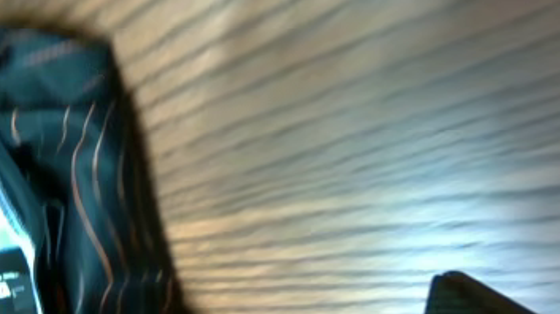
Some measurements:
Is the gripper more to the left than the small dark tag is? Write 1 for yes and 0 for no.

0

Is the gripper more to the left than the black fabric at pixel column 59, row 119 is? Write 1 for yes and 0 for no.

0

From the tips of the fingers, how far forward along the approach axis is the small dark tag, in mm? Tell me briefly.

91mm along the approach axis.

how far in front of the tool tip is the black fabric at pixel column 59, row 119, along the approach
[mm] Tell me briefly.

94mm along the approach axis.

